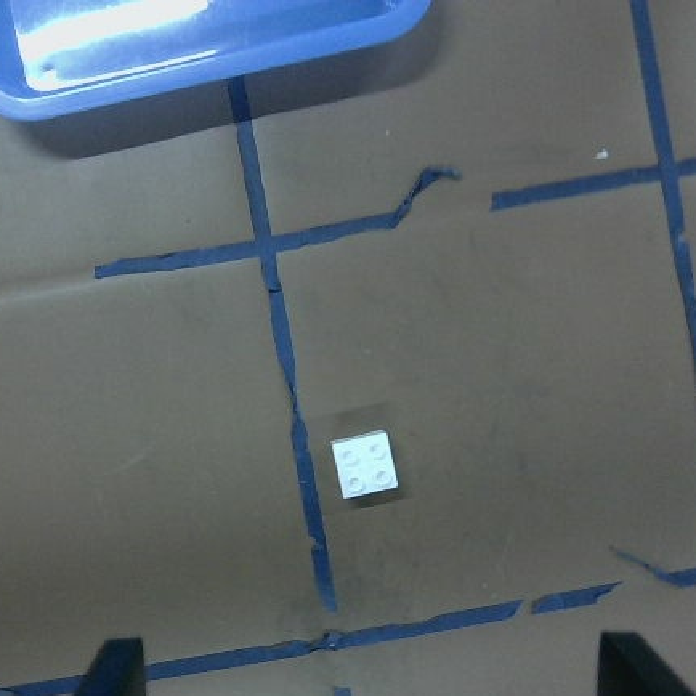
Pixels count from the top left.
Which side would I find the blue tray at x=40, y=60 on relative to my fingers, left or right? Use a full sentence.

Relative to my fingers, the blue tray at x=40, y=60 is on my left.

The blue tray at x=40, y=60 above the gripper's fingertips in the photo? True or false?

True.

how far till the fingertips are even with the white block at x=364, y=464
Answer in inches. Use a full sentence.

The along-axis distance from the fingertips to the white block at x=364, y=464 works out to 10.2 inches.

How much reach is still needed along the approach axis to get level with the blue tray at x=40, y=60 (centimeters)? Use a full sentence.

The approach depth from the fingertips to the blue tray at x=40, y=60 is about 30.1 centimeters.

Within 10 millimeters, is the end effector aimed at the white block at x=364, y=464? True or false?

false

